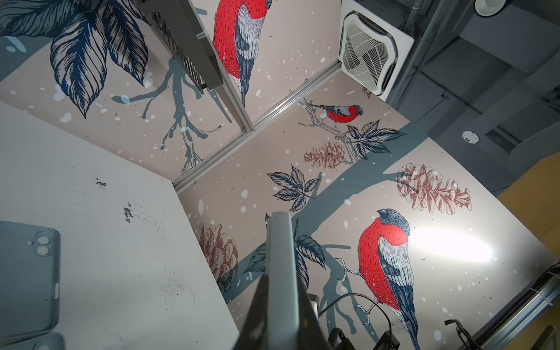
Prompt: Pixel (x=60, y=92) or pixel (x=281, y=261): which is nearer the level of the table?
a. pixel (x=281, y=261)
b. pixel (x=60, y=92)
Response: b.

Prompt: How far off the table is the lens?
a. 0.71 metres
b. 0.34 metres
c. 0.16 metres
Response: b.

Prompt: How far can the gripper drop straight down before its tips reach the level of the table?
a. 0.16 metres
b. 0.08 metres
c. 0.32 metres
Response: c.

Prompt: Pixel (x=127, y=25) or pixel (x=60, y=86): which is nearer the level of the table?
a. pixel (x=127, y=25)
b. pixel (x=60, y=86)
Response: b.

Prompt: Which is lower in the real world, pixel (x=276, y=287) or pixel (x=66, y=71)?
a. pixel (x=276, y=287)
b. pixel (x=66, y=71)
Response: b.

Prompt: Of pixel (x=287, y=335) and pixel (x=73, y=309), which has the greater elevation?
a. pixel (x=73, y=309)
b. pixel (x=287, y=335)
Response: b.

